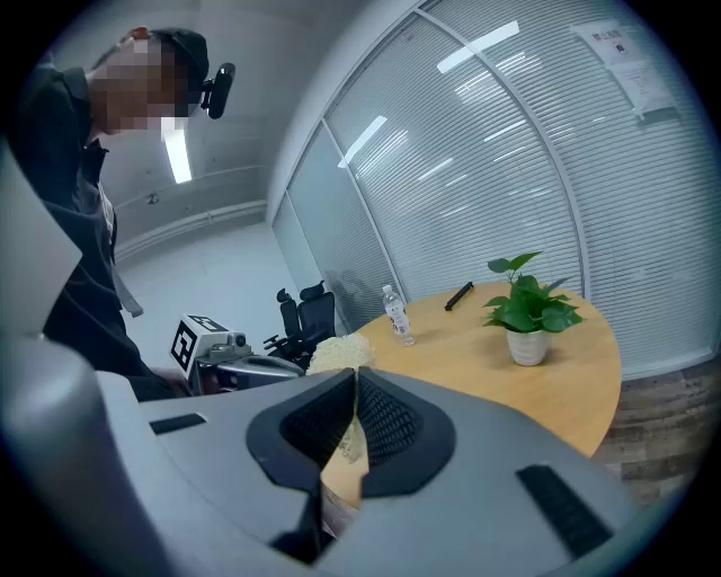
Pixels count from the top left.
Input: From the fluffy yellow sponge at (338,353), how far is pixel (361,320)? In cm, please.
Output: 177 cm
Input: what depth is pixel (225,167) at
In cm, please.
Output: 179 cm
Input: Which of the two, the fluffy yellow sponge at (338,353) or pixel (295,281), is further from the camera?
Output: pixel (295,281)
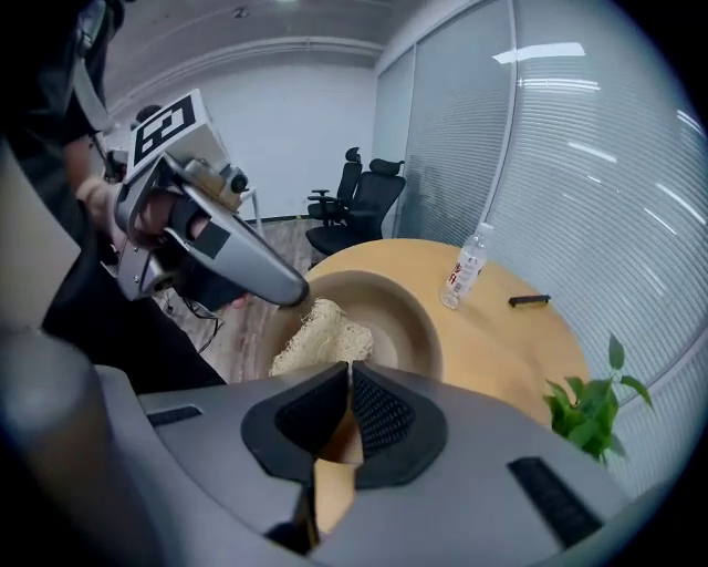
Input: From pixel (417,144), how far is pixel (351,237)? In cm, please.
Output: 109 cm
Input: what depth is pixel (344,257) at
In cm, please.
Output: 57 cm
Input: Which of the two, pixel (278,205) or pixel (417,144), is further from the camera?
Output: pixel (278,205)
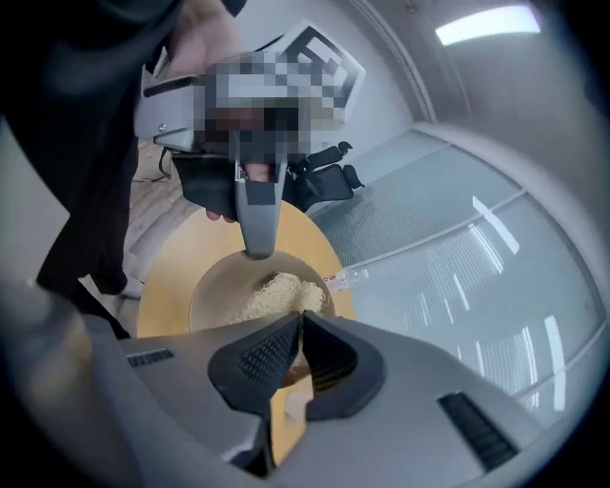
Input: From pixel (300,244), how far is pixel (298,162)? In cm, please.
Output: 146 cm
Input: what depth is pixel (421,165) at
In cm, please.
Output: 130 cm
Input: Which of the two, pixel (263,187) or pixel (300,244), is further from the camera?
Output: pixel (300,244)
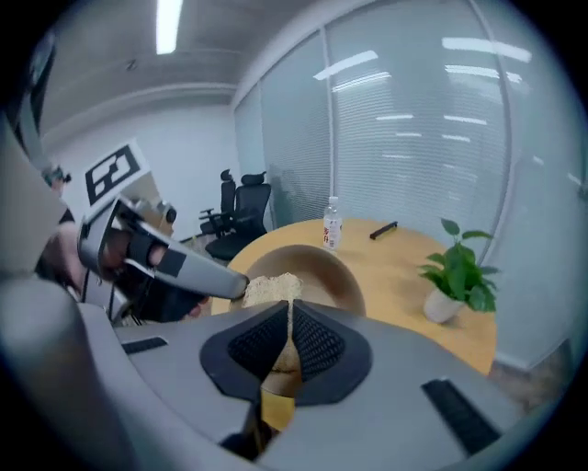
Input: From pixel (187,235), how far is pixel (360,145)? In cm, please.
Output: 298 cm
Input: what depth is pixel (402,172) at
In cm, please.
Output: 64 cm
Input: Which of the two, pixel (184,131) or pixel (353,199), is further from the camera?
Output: pixel (184,131)
